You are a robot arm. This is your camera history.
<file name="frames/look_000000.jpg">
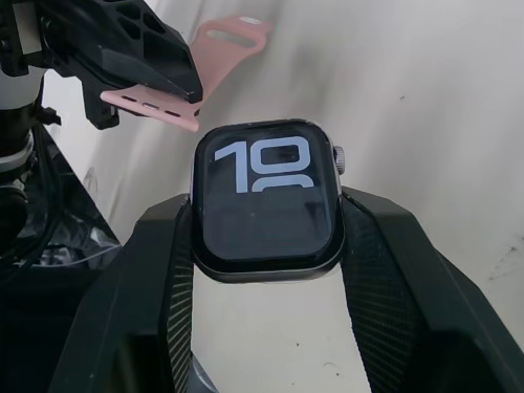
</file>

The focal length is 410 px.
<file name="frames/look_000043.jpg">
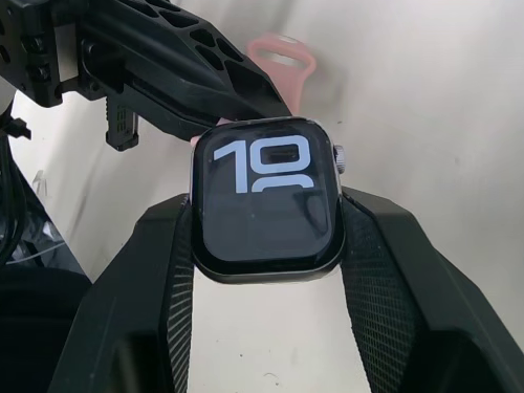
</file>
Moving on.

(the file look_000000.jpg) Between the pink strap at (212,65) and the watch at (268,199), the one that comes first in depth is the watch.
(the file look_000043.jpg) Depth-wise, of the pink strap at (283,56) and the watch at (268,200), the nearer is the watch.
